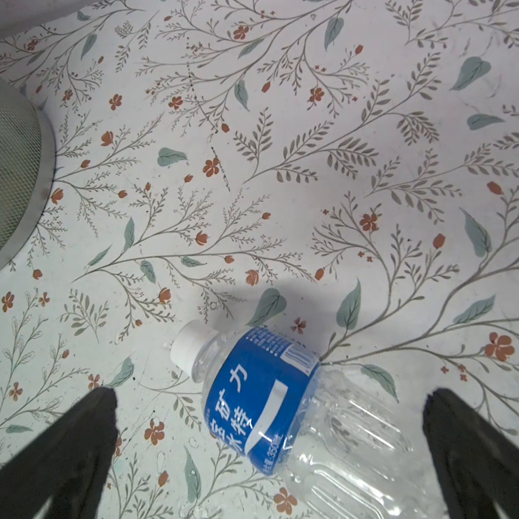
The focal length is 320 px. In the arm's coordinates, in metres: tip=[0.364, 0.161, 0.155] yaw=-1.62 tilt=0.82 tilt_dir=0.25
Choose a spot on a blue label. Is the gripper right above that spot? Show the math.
Blue label: pixel (268, 370)
Spot straight below the gripper: (335, 369)
Gap right in the image ≈ -0.029 m
Gap up in the image ≈ 0.003 m
Image right, in the arm's axes = (cos(yaw), sin(yaw)) = (cos(-1.62), sin(-1.62)) = (-0.049, -0.999)
Image up, in the arm's axes = (-sin(yaw), cos(yaw)) = (0.999, -0.049)
Move = gap right × image right + gap up × image up = -0.029 × (-0.049, -0.999) + 0.003 × (0.999, -0.049) = (0.004, 0.029) m
Goal = tip + move = (0.364, 0.161) + (0.004, 0.029) = (0.368, 0.190) m
Distance to move = √(0.004² + 0.029²) = 0.029 m
Lined up (within 0.02 m)? 0.029 ≥ 0.02, so no
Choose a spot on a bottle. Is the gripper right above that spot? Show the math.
Bottle: pixel (268, 422)
Spot straight below the gripper: (335, 369)
Gap right in the image ≈ -0.027 m
Gap up in the image ≈ -0.020 m
Image right, in the arm's axes = (cos(yaw), sin(yaw)) = (cos(-1.62), sin(-1.62)) = (-0.049, -0.999)
Image up, in the arm's axes = (-sin(yaw), cos(yaw)) = (0.999, -0.049)
Move = gap right × image right + gap up × image up = -0.027 × (-0.049, -0.999) + (-0.020) × (0.999, -0.049) = (-0.019, 0.028) m
Goal = tip + move = (0.364, 0.161) + (-0.019, 0.028) = (0.345, 0.189) m
Distance to move = √((-0.019)² + 0.028²) = 0.034 m
Lined up (within 0.02 m)? 0.034 ≥ 0.02, so no
